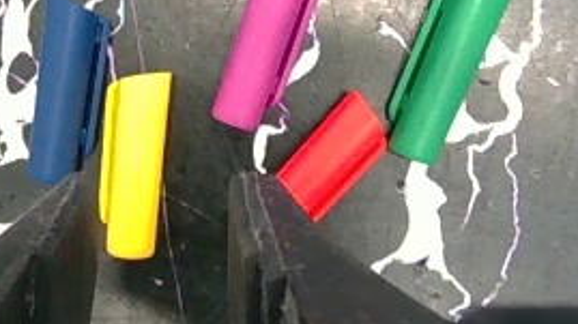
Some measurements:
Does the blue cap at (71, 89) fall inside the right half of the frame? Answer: no
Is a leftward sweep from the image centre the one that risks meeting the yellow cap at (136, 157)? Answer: yes
